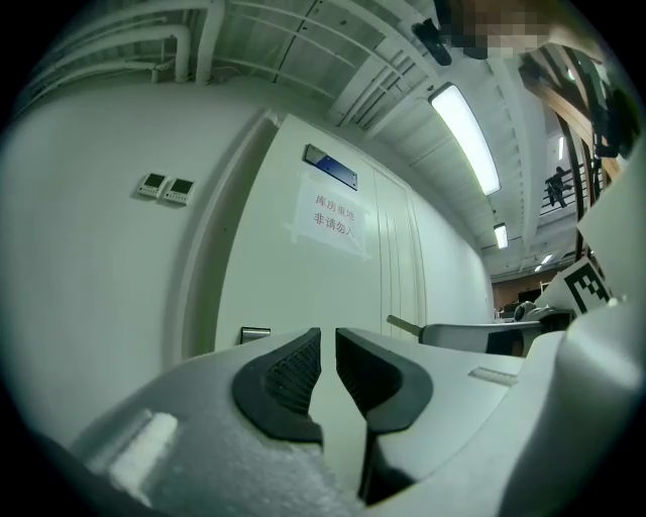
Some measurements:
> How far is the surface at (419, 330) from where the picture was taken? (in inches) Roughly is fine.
approx. 5 in
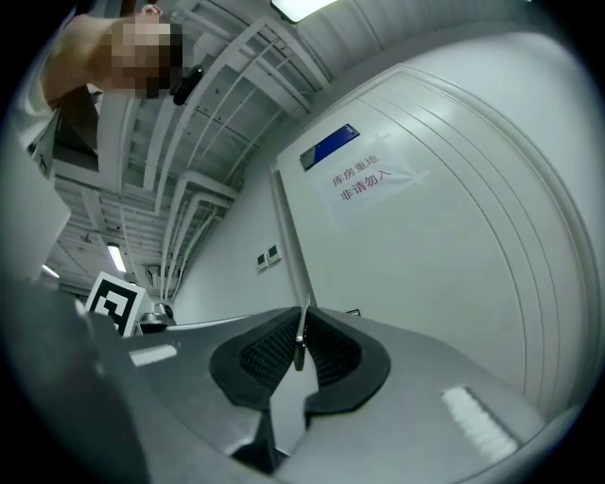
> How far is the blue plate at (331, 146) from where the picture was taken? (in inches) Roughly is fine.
approx. 21 in
